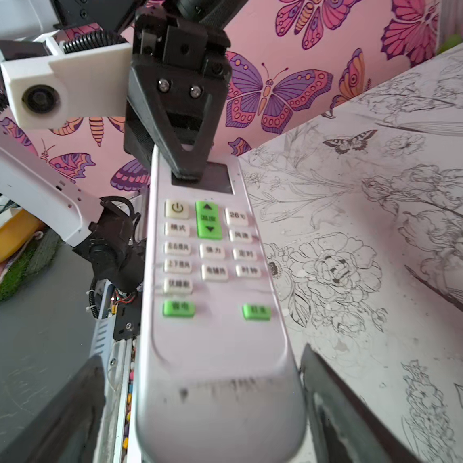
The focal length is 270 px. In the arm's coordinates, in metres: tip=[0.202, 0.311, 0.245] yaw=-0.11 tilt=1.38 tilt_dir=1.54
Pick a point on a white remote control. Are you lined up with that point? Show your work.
White remote control: pixel (221, 405)
Where the gripper would land, going straight down: (198, 370)
Offset right in the picture ~ 0.009 m
Offset up in the picture ~ -0.013 m
Picture right, in the arm's axes = (cos(yaw), sin(yaw)) = (cos(-0.11), sin(-0.11)) = (0.994, -0.110)
Picture up, in the arm's axes = (-sin(yaw), cos(yaw)) = (0.110, 0.994)
Move = offset right * picture right + offset up * picture up = 0.009 * (0.994, -0.110) + (-0.013) * (0.110, 0.994) = (0.008, -0.014) m
Goal = tip + move = (0.202, 0.311) + (0.008, -0.014) = (0.210, 0.297) m
Distance to move = sqrt(0.008**2 + (-0.014)**2) = 0.016 m
Lined up (within 0.02 m)? 0.016 < 0.02, so yes
